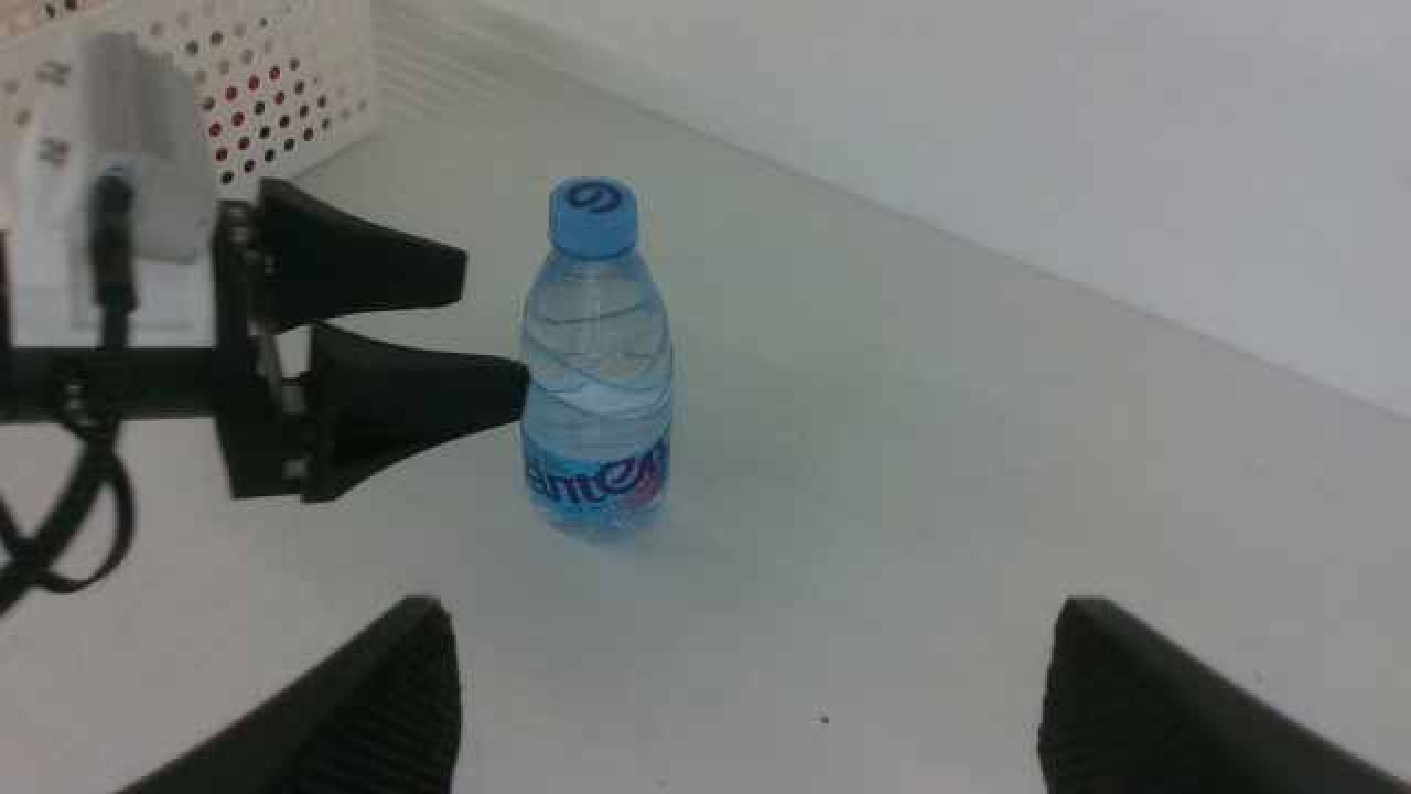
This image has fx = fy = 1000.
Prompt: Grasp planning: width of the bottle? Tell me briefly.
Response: The bottle has a width of 0.061 m.

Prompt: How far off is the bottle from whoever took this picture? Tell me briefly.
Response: The bottle is at a depth of 0.384 m.

